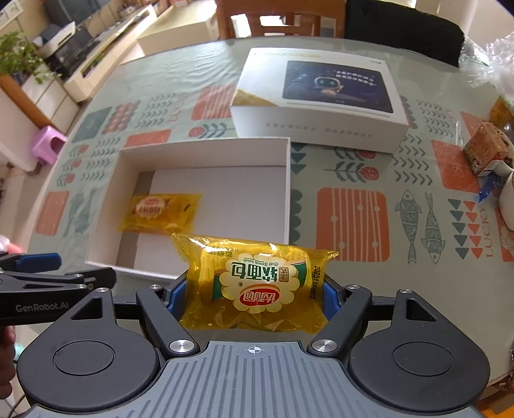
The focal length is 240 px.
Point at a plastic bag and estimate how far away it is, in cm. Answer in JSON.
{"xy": [249, 285], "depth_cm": 10.6}
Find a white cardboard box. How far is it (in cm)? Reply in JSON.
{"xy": [323, 97], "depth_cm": 28.6}
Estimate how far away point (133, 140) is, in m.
0.401
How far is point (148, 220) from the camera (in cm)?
27.8
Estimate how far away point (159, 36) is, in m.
1.513
